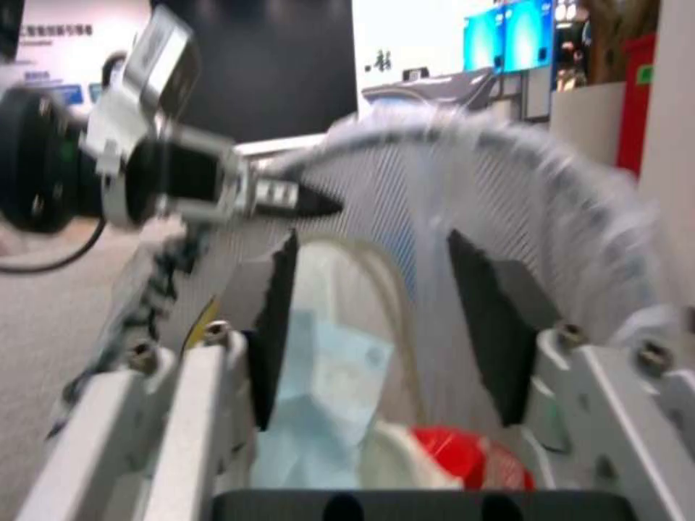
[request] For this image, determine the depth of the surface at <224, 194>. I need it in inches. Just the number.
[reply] 7.6
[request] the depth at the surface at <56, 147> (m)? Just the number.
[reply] 0.185
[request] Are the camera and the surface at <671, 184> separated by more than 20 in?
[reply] yep
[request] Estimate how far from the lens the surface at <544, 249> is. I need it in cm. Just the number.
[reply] 18.3
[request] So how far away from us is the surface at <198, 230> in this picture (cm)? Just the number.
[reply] 20.3
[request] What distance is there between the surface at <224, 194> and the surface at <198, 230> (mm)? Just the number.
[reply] 25
